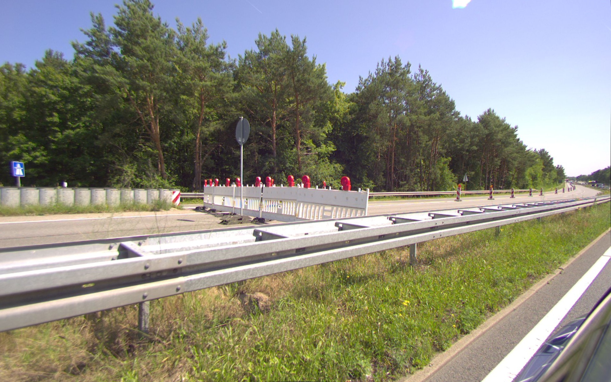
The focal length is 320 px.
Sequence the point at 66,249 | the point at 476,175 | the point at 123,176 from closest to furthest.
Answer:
the point at 66,249 → the point at 123,176 → the point at 476,175

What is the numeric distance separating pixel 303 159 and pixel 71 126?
21.0 metres

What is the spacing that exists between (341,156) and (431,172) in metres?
14.3

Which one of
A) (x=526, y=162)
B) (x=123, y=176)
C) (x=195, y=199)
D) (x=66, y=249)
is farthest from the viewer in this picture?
(x=526, y=162)

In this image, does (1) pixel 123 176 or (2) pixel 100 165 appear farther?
(2) pixel 100 165

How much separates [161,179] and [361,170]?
22.9 meters

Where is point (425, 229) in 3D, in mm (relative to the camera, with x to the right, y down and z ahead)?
(1808, 591, 4608)

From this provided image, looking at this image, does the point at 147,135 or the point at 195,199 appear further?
the point at 147,135

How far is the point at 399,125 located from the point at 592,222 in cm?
2971

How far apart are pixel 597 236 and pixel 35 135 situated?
1482 inches

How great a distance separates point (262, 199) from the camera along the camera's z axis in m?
9.60

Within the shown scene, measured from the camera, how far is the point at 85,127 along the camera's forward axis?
2806 centimetres

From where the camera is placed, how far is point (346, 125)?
38.4 metres

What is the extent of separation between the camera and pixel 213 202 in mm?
13168

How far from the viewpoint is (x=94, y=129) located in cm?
2773

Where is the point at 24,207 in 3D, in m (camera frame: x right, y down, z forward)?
(-9.53, 0.68, 10.87)

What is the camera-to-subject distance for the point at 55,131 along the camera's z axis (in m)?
27.7

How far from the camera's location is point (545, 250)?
6421mm

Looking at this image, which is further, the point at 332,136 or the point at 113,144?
the point at 332,136

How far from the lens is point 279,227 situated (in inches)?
304

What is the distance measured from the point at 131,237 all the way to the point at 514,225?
29.2 ft

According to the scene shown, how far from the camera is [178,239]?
6.16 metres

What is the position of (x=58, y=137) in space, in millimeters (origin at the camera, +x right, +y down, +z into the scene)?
(-21067, -4166, 27401)
